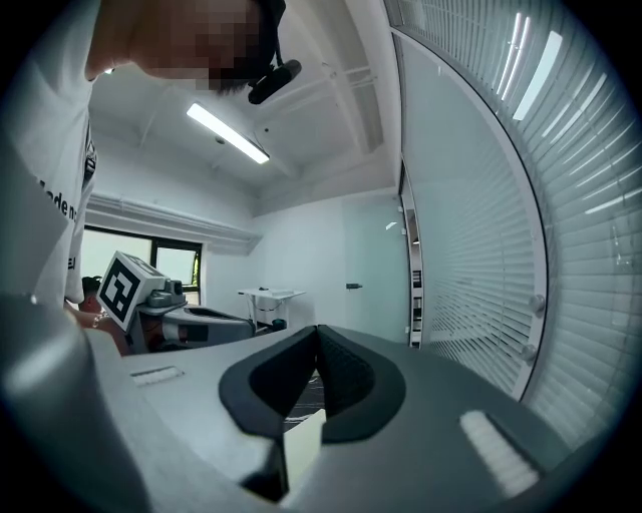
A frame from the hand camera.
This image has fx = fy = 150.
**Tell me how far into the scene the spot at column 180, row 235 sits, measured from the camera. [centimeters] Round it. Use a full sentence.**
The spot at column 180, row 235 appears at a camera distance of 209 centimeters.

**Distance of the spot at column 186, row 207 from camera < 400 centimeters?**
Yes

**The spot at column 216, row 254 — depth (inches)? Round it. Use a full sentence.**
The estimated depth of the spot at column 216, row 254 from the camera is 104 inches.

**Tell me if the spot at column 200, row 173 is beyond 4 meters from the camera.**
No

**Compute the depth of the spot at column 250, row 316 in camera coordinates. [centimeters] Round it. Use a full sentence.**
From where the picture was taken, the spot at column 250, row 316 is about 316 centimeters away.

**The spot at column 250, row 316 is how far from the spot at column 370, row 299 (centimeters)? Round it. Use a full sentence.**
distance from the spot at column 370, row 299 to the spot at column 250, row 316 is roughly 267 centimeters

